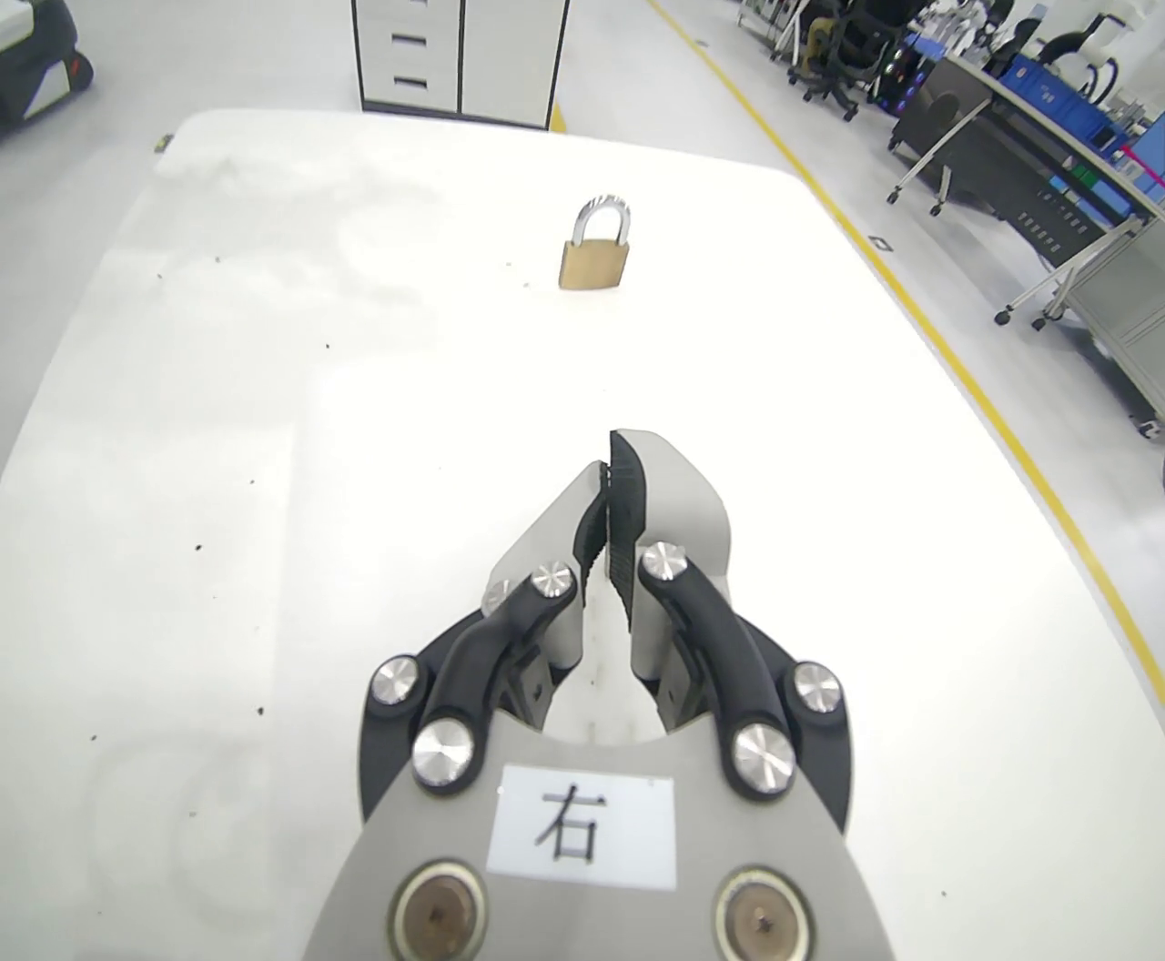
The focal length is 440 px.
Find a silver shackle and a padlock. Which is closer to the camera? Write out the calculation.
Silver shackle: pixel (612, 201), depth ≈ 26.6 cm
Padlock: pixel (592, 265), depth ≈ 29.4 cm
Comparison: 26.6 < 29.4
Closer to the camera: silver shackle
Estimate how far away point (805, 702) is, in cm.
6.9
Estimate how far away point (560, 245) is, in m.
0.327
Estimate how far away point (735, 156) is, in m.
2.279
